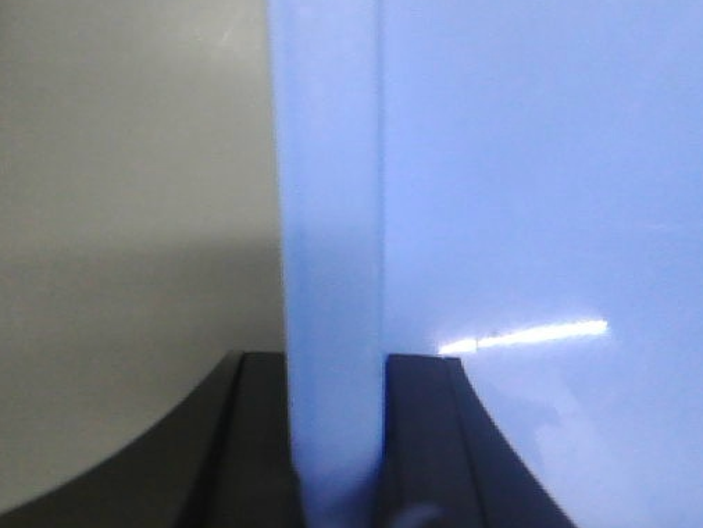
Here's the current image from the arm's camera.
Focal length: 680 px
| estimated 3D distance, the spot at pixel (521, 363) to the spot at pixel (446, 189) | 0.05 m |
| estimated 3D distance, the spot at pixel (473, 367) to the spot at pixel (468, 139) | 0.06 m |
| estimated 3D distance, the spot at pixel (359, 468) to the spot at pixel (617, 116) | 0.13 m |
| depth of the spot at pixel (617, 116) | 0.18 m |
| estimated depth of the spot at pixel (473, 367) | 0.18 m |
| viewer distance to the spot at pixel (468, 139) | 0.18 m |
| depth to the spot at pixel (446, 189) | 0.18 m |
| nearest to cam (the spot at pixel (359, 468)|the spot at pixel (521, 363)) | the spot at pixel (359, 468) |
